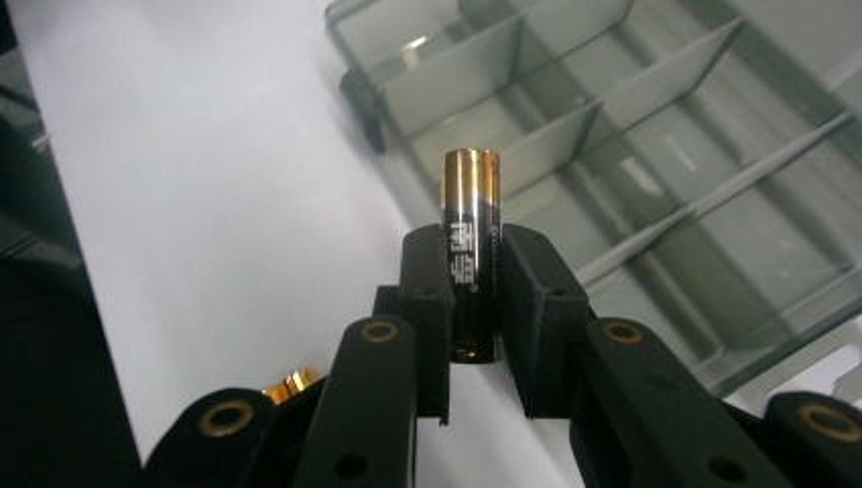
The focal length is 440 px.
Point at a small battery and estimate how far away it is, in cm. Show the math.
Pixel: (470, 165)
Edges: (470, 149), (470, 362)
Size in the image = 362 − 149 = 213 px
Real size ≈ 4.5 cm
Depth = focal length × real size ÷ size in the image = 440 × 4.5 ÷ 213 = 9.3 cm
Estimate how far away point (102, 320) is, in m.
0.20
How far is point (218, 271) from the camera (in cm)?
19.7
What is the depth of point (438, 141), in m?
0.20
